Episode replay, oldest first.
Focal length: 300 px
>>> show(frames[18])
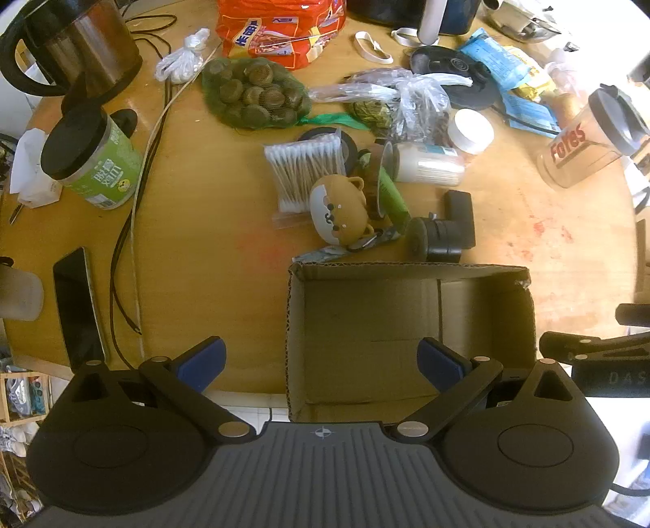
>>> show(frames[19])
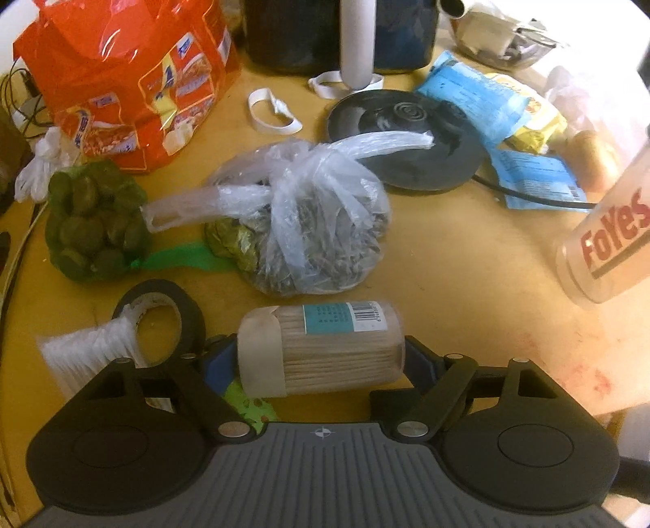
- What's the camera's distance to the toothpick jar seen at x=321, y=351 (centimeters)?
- Its depth is about 13.5 cm.
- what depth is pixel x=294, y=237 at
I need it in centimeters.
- It's roughly 18.3 cm from the lens.
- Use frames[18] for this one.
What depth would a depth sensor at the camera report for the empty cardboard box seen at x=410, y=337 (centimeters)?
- 30.4 cm.
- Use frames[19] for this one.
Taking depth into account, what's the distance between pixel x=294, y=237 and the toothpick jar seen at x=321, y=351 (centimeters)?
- approx 7.7 cm
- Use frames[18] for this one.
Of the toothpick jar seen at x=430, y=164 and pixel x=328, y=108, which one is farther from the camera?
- Pixel x=328, y=108 sits farther back.
